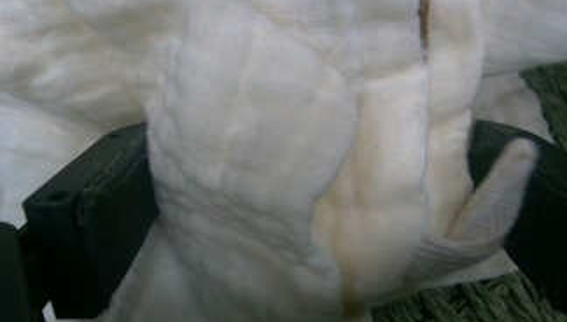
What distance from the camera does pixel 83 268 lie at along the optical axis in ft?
0.208

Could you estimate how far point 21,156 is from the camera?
92 millimetres

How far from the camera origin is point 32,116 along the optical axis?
0.094m

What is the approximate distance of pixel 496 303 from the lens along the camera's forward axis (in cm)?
11.1

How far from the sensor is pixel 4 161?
9.3 centimetres

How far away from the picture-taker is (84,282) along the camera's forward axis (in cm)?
6.4

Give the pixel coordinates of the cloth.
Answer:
[266, 114]

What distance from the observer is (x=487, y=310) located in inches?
4.38

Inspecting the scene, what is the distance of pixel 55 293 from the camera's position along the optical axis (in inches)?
2.55
